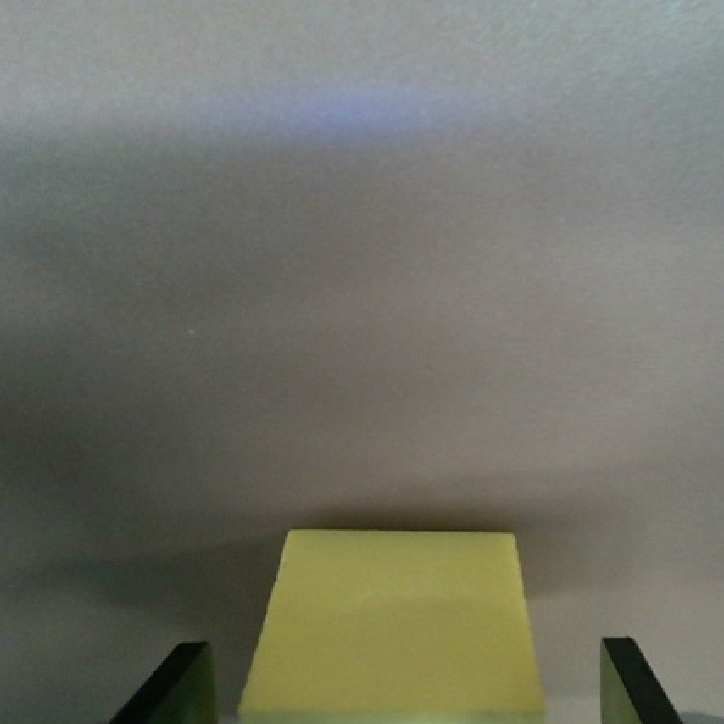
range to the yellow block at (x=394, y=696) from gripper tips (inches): 1.4
